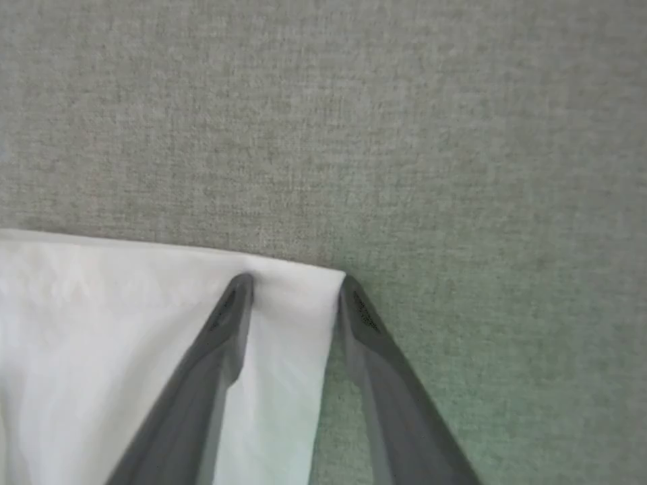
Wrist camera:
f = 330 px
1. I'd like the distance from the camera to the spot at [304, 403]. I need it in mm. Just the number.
95
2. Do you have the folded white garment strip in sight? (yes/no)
Yes.
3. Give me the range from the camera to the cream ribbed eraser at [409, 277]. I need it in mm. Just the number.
No cream ribbed eraser in view.
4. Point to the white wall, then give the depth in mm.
No white wall in this image.
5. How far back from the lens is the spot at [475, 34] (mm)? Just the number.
82
